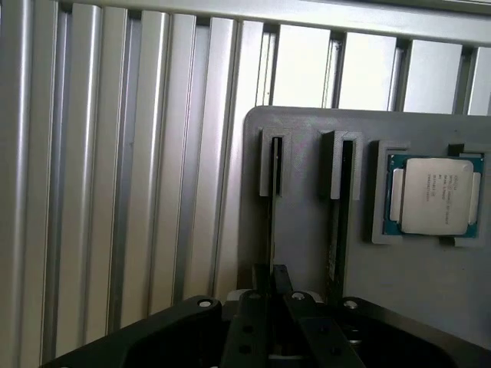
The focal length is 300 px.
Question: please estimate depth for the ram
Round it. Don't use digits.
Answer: Fifteen centimetres

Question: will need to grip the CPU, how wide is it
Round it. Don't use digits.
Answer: Five centimetres

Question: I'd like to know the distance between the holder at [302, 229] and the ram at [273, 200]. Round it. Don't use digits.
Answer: Four centimetres

